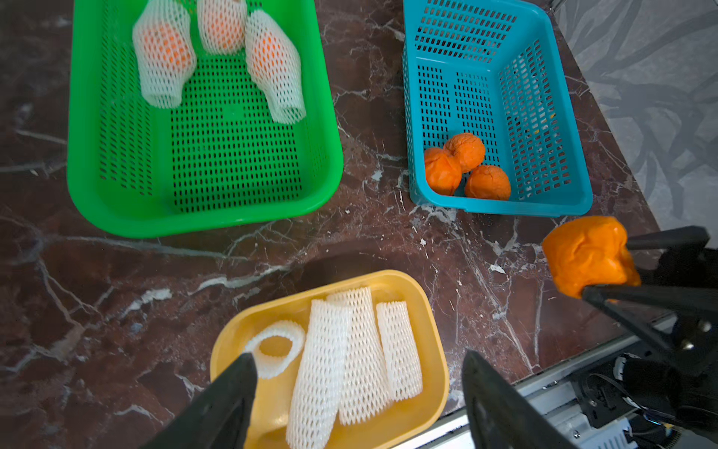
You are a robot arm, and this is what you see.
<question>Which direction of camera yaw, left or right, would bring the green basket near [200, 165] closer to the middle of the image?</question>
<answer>Left</answer>
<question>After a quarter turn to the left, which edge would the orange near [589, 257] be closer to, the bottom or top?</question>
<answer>Top</answer>
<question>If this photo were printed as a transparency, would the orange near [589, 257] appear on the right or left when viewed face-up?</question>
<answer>Right</answer>
